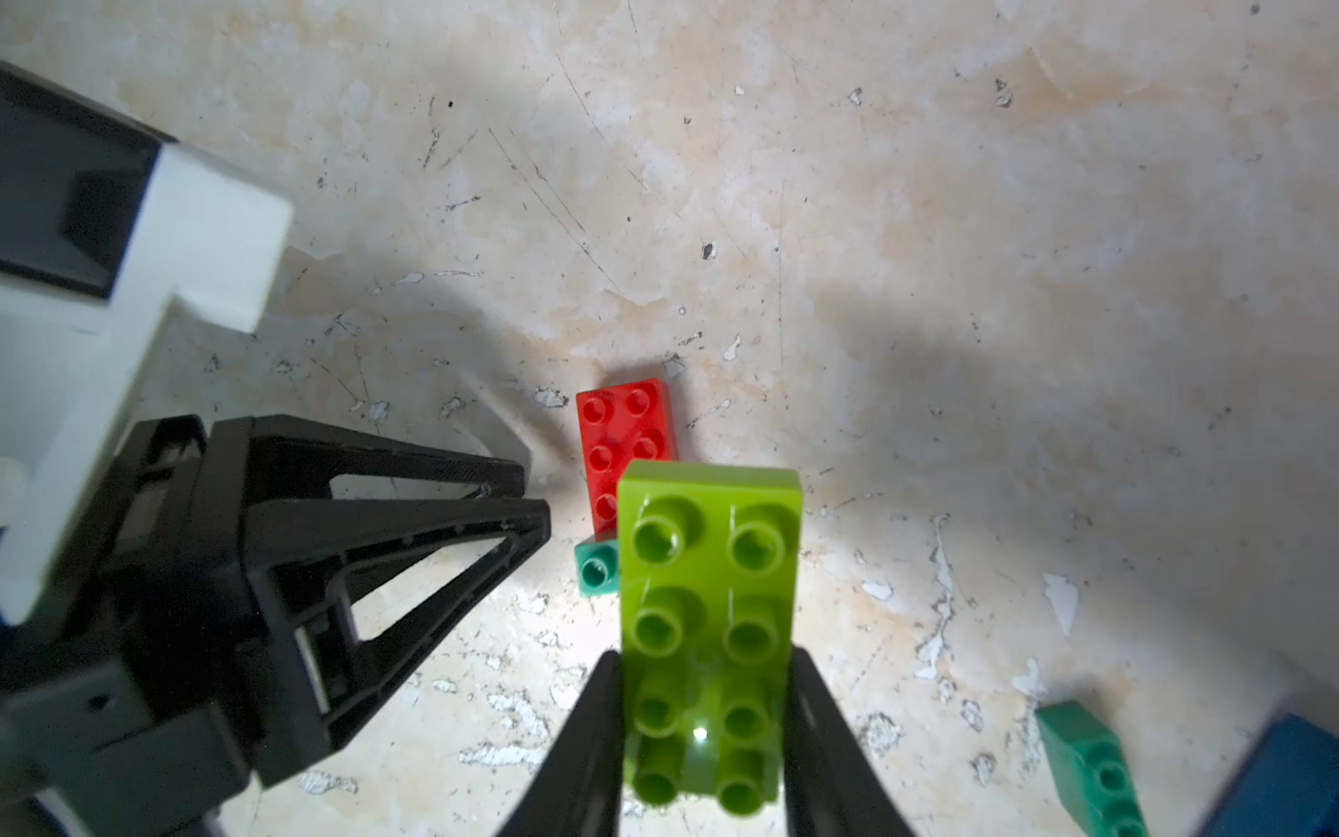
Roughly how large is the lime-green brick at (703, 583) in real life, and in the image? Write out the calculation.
Real size ≈ 5.7 cm
Endpoints: (688, 791), (712, 465)
Apparent size = √((712 − 688)² + (791 − 465)²) = 327 px
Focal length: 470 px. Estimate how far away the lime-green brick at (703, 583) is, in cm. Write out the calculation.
Distance from the camera = focal length × real size / apparent size = 470 × 5.7 / 327 = 8.2 cm
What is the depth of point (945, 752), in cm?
16.9
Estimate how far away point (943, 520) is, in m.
0.172
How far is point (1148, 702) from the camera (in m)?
0.162
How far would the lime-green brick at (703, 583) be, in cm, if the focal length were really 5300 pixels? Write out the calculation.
Distance from the camera = focal length × real size / apparent size = 5300 × 5.7 / 327 = 92.4 cm
